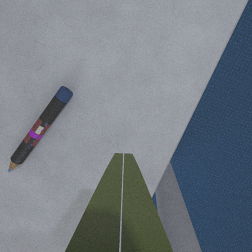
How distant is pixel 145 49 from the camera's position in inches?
8.08

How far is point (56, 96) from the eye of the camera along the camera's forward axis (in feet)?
0.690

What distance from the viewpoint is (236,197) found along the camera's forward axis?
106.4cm

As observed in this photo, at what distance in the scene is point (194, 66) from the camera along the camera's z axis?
0.205 m

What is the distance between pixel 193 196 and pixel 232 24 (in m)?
1.072

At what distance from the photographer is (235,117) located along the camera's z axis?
960mm

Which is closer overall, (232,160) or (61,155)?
(61,155)

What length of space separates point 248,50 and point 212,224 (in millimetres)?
980

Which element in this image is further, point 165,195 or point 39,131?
point 165,195

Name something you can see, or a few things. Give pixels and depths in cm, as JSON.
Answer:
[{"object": "marker", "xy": [41, 126], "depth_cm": 22.0}]

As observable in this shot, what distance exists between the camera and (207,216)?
110.9 centimetres

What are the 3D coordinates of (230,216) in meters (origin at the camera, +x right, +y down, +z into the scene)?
(0.617, 0.535, 1.096)

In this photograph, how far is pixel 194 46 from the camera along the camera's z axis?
0.200 m

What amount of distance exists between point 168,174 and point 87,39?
24.44 inches

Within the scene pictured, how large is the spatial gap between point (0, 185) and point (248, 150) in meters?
1.109

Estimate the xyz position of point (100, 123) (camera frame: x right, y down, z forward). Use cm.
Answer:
(-3.1, -0.3, 22.9)

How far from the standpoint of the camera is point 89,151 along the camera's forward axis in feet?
0.786

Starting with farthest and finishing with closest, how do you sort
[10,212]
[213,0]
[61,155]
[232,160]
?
[232,160], [10,212], [61,155], [213,0]
